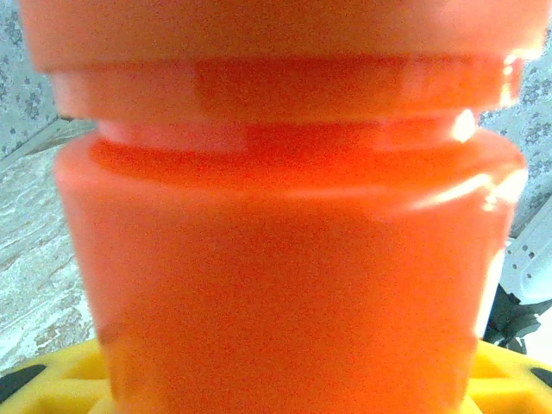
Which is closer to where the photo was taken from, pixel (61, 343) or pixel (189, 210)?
pixel (189, 210)
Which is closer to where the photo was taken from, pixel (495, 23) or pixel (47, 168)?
pixel (495, 23)
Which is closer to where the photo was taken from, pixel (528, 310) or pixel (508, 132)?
pixel (528, 310)
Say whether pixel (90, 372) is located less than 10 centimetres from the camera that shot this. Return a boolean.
True
